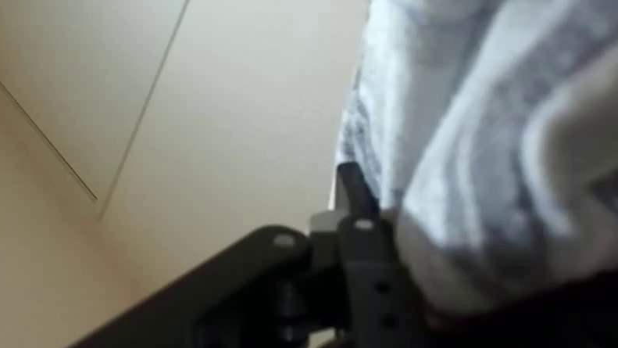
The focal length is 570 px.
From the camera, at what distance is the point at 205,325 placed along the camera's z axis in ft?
0.321

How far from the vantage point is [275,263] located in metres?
0.115

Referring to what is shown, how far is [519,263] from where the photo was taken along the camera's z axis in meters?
0.106

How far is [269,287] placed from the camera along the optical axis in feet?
0.381

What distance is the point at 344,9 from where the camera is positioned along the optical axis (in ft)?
3.503

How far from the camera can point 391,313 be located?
9.4cm

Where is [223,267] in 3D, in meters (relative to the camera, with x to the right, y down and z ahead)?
(-0.017, 0.018, 0.111)

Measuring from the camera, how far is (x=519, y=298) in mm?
100

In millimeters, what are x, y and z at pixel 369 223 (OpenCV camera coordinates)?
(13, 11, 132)

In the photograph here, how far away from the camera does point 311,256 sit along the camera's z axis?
125mm

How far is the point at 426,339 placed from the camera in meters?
0.089

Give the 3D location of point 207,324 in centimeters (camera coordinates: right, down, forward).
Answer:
(-1.7, 2.6, 9.8)
